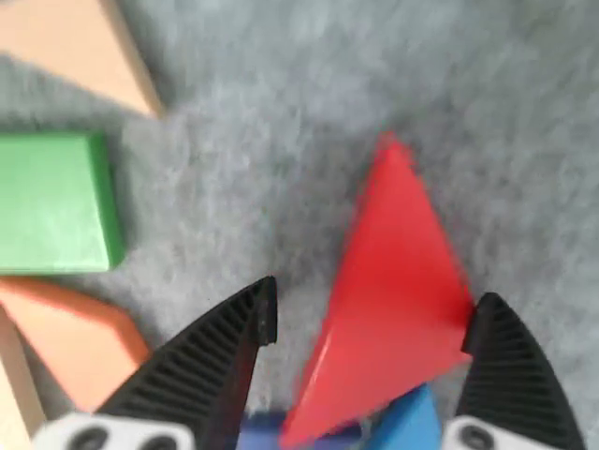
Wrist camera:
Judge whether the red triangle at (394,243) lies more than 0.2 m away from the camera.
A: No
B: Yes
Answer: A
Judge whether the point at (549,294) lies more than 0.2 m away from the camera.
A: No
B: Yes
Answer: A
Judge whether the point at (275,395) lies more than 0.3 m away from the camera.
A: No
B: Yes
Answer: A
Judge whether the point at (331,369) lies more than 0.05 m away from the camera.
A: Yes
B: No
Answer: A
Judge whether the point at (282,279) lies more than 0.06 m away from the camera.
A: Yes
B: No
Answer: A
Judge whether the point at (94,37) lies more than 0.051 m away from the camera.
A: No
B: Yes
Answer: B
